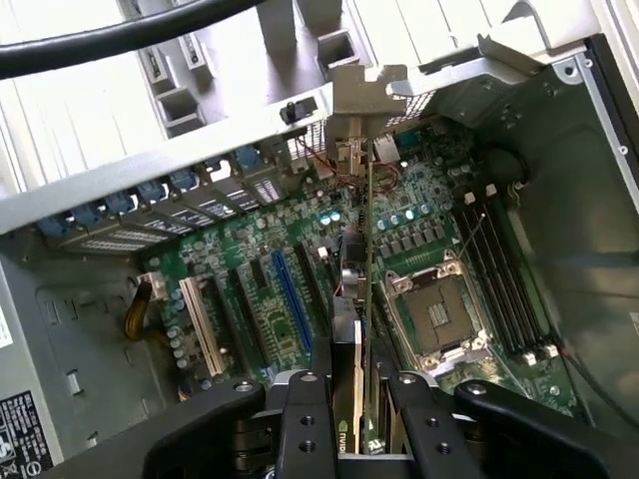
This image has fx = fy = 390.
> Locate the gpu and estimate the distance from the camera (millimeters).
(356,298), 157 millimetres
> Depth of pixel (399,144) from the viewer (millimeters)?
The camera is 347 millimetres from pixel (399,144).
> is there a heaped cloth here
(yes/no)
no
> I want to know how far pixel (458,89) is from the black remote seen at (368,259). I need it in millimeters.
I can't answer that: there isn't a black remote in the photo.
